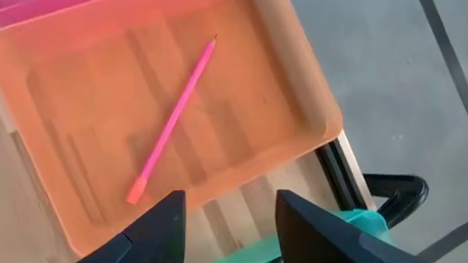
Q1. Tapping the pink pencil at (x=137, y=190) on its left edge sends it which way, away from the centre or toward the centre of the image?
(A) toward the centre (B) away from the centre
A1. (A)

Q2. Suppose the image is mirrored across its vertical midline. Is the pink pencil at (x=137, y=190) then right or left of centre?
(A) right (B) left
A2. (A)

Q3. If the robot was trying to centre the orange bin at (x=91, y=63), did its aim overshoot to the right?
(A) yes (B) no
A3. (A)

